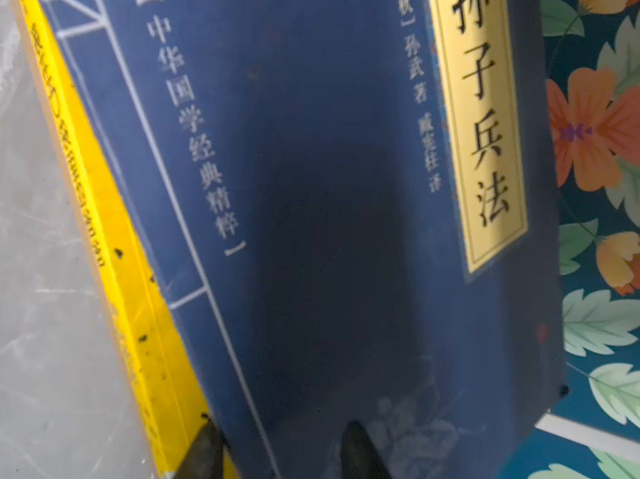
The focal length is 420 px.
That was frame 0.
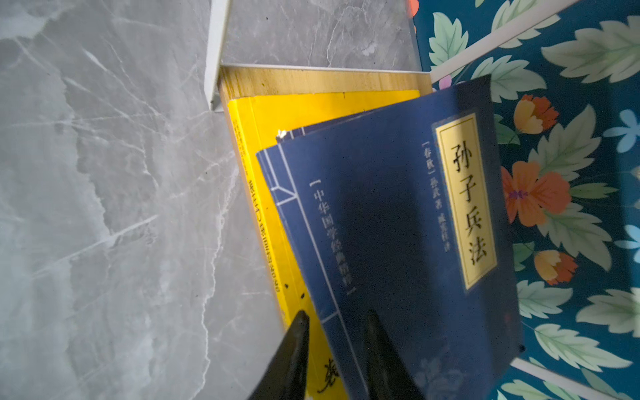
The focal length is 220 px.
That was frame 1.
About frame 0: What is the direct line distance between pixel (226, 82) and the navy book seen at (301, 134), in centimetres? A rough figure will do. Around 2cm.
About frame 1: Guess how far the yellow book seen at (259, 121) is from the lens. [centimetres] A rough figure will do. Around 12cm.
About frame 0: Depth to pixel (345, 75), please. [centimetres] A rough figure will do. Around 10cm.
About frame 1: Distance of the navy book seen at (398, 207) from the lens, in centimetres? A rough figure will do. Around 11cm.
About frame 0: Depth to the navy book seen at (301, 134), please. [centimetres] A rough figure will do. Around 9cm.
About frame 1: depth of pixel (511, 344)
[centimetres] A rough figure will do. Around 16cm.
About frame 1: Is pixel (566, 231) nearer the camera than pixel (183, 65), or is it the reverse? Pixel (183, 65).
